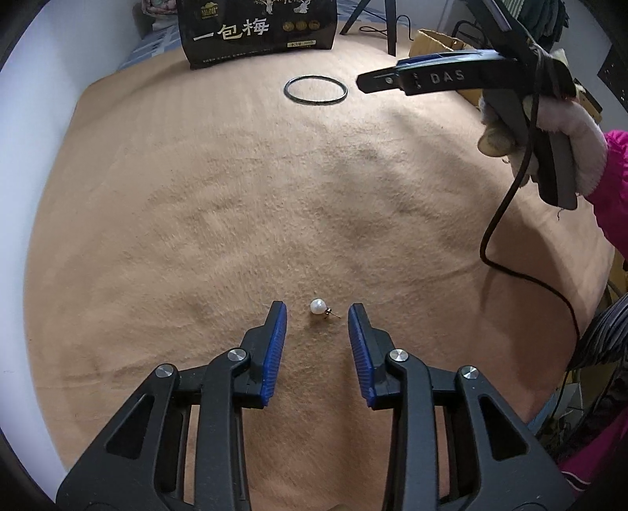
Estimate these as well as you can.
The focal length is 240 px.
Query: In this picture, how far from the camera is the tan blanket @ (x=220, y=220)? Reply in plain English.
Result: 15.4 cm.
Query: what is the distance from camera to the spot at pixel (x=294, y=52) minus the distance to the spot at pixel (x=484, y=292)
Reply in plain English.
Result: The spot at pixel (x=294, y=52) sits 13.5 cm further back.
Query: From where this photo was taken, how far away is the spot at pixel (x=283, y=449)? Reply in plain English.
Result: It's 10.1 cm away.
Query: What's the depth to the pearl earring @ (x=318, y=306)? Reply in plain English.
Result: Estimated at 13.3 cm.
